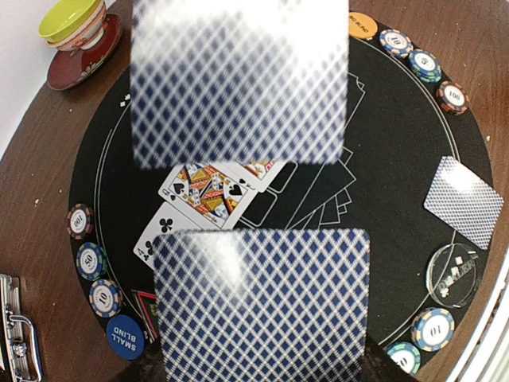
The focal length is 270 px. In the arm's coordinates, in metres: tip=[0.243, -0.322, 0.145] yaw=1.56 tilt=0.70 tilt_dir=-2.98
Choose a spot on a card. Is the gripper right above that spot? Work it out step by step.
Card: at (460, 199)
Spot straight below the gripper: (264, 337)
Gap right in the picture ~ 0.175 m
Gap up in the picture ~ 0.083 m
Picture right, in the arm's axes = (cos(yaw), sin(yaw)) = (cos(1.56), sin(1.56)) = (0.011, 1.000)
Picture up, in the arm's axes = (-sin(yaw), cos(yaw)) = (-1.000, 0.011)
Move = gap right * picture right + gap up * picture up = 0.175 * (0.011, 1.000) + 0.083 * (-1.000, 0.011) = (-0.081, 0.176) m
New position = tip + move = (0.243, -0.322) + (-0.081, 0.176) = (0.162, -0.146) m
Distance to move = sqrt((-0.081)**2 + 0.176**2) = 0.194 m
Lined up (within 0.02 m)? 0.194 >= 0.02, so no
